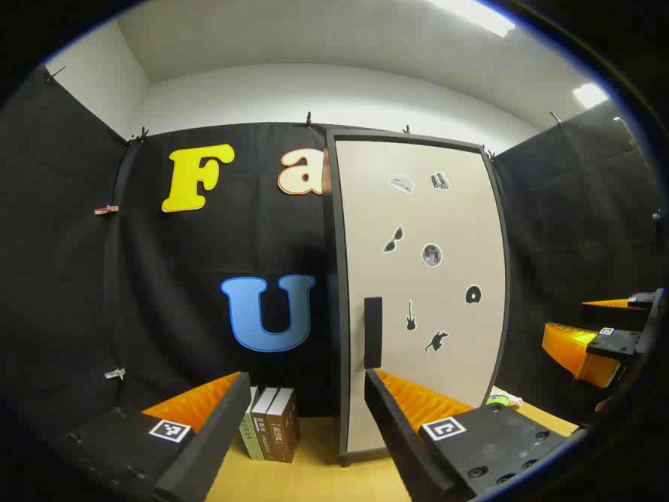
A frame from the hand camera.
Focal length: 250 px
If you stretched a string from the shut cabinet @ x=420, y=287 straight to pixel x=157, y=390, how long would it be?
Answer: 0.96 metres
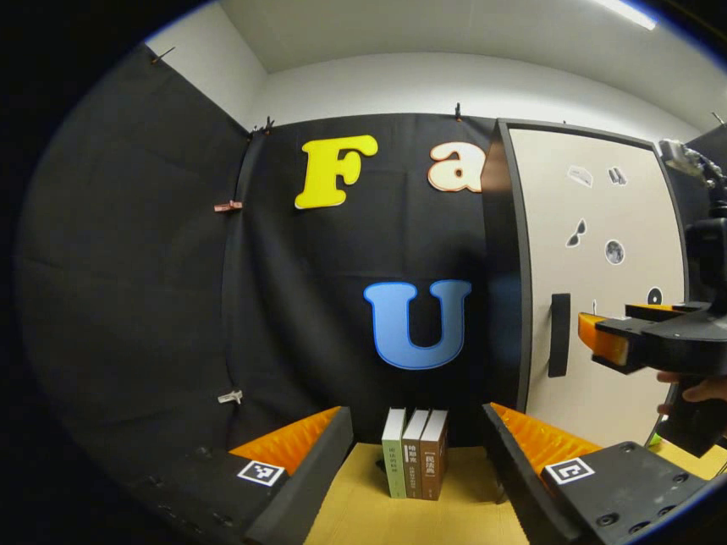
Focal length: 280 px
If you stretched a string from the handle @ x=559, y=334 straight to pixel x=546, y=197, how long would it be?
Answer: 0.24 metres
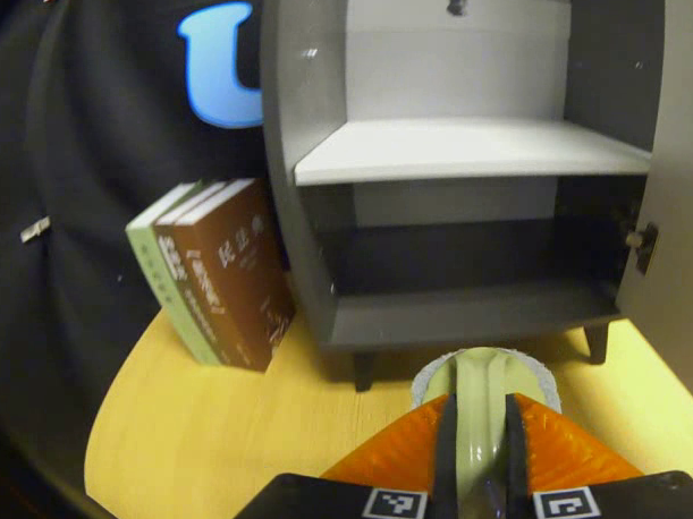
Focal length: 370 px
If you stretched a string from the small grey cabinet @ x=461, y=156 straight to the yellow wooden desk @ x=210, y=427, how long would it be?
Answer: 0.51 metres
